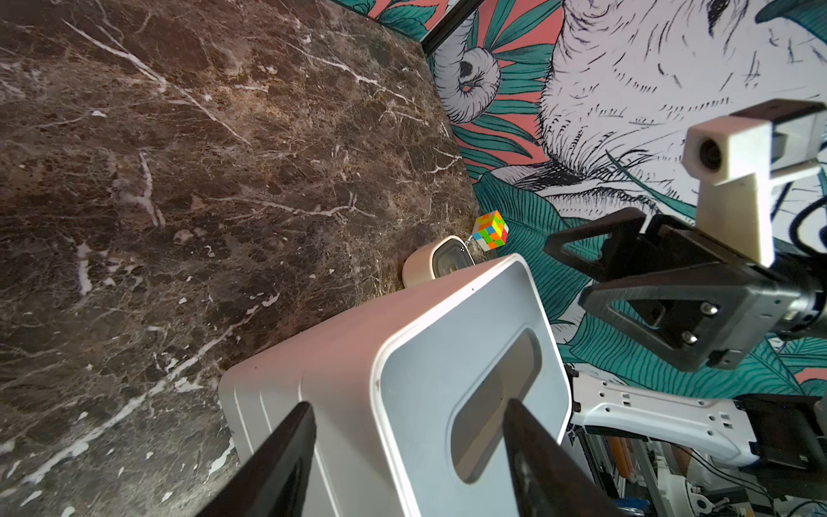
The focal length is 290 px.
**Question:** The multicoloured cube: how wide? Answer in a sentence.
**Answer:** The width of the multicoloured cube is 75mm.

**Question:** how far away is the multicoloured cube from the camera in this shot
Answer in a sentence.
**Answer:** In this image, the depth of the multicoloured cube is roughly 637mm.

